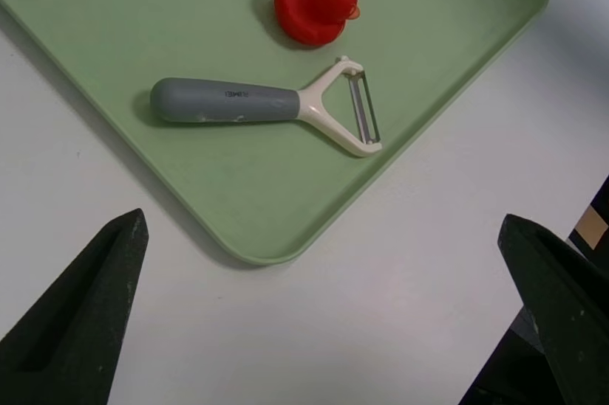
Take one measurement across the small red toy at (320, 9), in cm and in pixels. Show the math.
Physical span ≈ 5.1 cm
Edge pixels: (275, 9), (358, 9)
Apparent span = 358 - 275 = 83 px
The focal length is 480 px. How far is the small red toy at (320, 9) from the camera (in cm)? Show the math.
Distance = focal length * physical span / apparent span = 480 * 5.1 / 83 = 29.5 cm
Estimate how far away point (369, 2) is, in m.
0.340
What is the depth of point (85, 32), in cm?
26.2
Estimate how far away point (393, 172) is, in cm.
31.8
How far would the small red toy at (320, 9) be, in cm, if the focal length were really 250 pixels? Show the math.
Distance = focal length * physical span / apparent span = 250 * 5.1 / 83 = 15.4 cm
